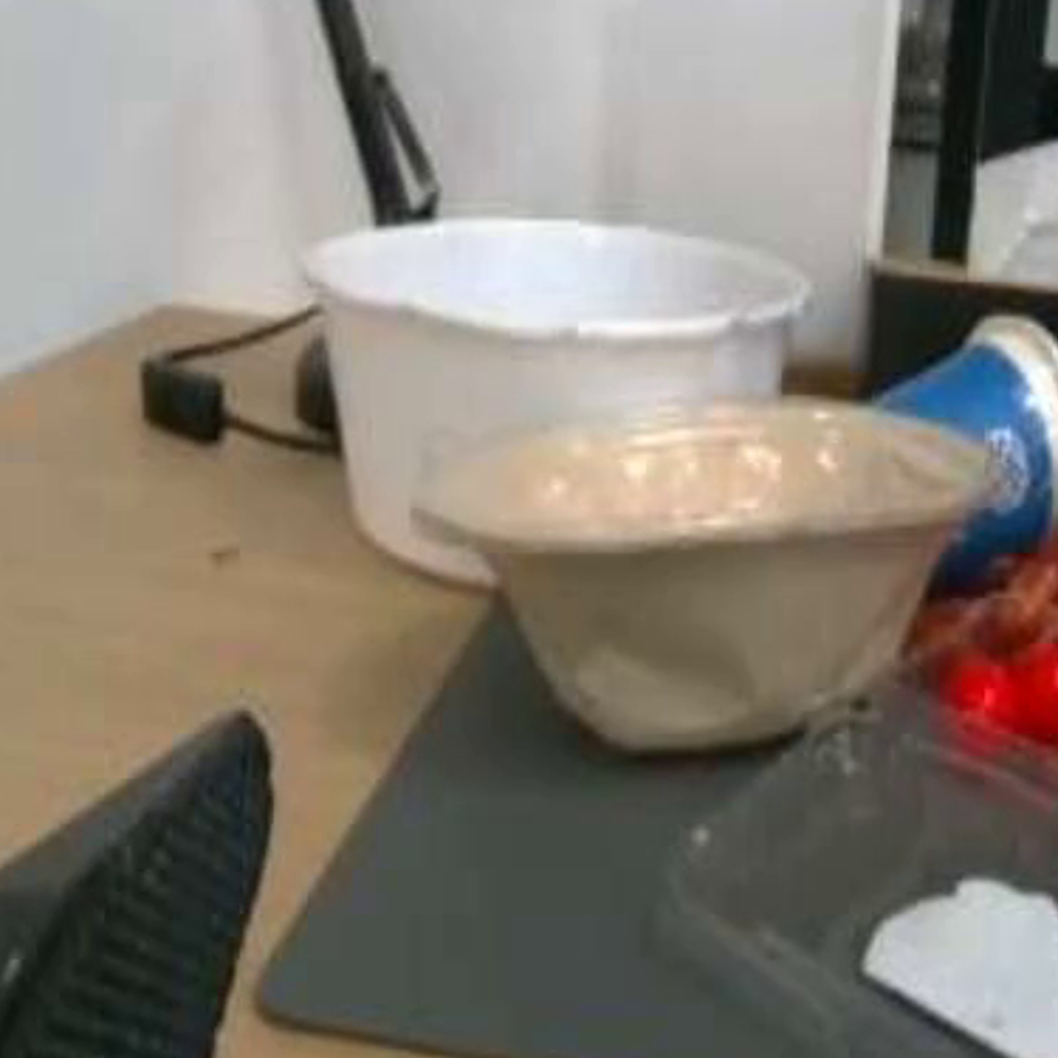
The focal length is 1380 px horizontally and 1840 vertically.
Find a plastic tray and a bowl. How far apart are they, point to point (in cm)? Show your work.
Plastic tray: at (878, 811), depth: about 41.1 cm
Bowl: at (709, 565), depth: about 40.8 cm
Gap across the image: about 7.4 cm
Depth gap = 41.1 - 40.8 = 0.3 cm
Total distance = sqrt(gap across the image^2 + depth gap^2) = sqrt(7.4^2 + 0.3^2) = 7.4 cm
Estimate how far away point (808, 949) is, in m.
0.359
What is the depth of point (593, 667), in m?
0.431
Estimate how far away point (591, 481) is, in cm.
49.6
